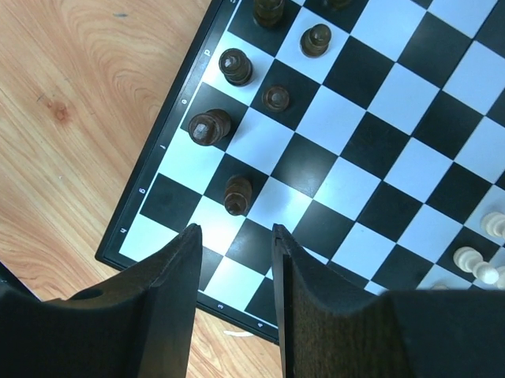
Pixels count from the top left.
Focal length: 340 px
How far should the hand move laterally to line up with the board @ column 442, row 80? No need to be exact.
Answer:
My estimate is 12 centimeters to the right.
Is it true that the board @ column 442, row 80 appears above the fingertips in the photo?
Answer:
Yes.
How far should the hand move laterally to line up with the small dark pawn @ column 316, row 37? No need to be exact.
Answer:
My estimate is 4 centimeters to the right.
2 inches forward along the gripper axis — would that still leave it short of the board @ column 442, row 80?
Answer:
yes
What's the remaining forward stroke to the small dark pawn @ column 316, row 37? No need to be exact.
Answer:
Approx. 9 centimeters.
